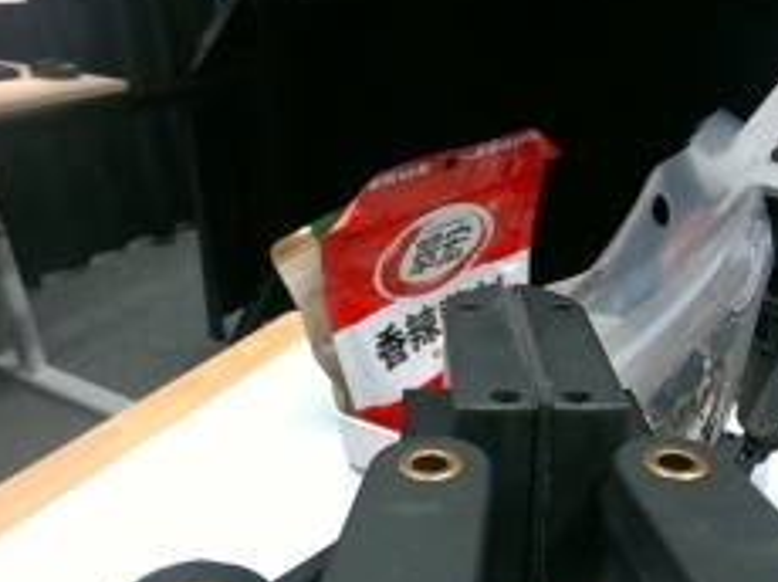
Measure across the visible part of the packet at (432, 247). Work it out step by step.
Actual size: about 17.6 cm
Endpoints: (340, 362), (527, 130)
Size in the image = sqrt((527 - 340)^2 + (362 - 130)^2) = 298 px
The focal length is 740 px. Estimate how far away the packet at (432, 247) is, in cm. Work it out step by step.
Depth = focal length * actual size / size in the image = 740 * 17.6 / 298 = 43.7 cm
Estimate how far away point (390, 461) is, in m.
0.08
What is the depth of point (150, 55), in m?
2.43
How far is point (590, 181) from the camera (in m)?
1.08
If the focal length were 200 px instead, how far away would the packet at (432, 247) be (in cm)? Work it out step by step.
Depth = focal length * actual size / size in the image = 200 * 17.6 / 298 = 11.8 cm
